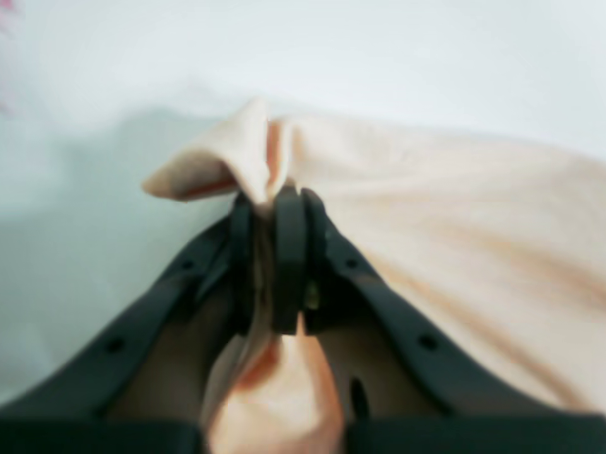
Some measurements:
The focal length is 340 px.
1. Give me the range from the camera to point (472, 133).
Somewhere near 154 mm.
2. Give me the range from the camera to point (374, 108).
Somewhere near 153 mm.
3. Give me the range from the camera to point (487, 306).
Somewhere near 144 mm.
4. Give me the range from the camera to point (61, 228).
Somewhere near 138 mm.
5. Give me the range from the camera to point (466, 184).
Somewhere near 146 mm.
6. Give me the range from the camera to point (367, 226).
Somewhere near 140 mm.
